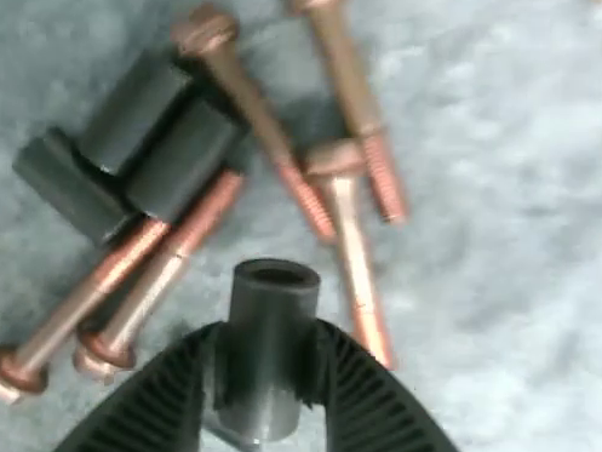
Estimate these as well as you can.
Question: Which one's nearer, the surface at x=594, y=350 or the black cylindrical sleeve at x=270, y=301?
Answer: Going with the black cylindrical sleeve at x=270, y=301.

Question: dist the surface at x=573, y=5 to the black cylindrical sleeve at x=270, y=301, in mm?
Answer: Looks like 117 millimetres.

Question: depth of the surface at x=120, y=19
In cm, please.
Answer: It's 15.7 centimetres away.

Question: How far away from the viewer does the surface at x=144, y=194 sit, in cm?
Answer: Approximately 15.2 centimetres.

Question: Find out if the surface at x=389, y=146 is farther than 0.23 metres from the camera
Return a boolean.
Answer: false

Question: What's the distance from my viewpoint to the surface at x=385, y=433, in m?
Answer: 0.092 metres or so.

